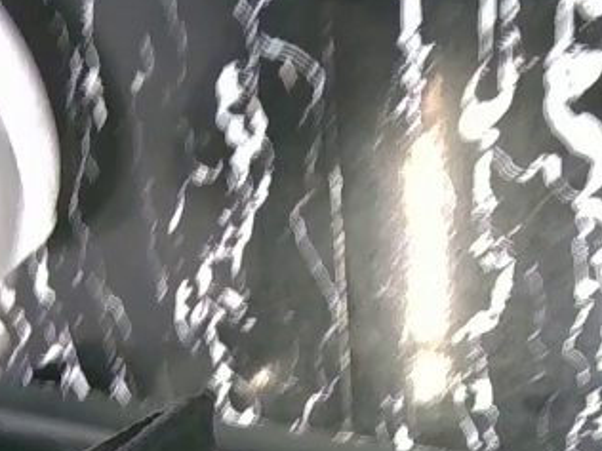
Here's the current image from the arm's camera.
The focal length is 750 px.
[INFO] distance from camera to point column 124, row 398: 49.5 centimeters
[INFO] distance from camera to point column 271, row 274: 41.5 centimeters
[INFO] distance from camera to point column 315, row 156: 38.4 centimeters
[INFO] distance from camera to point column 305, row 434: 43.4 centimeters
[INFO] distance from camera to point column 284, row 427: 43.8 centimeters
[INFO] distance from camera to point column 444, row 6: 33.5 centimeters
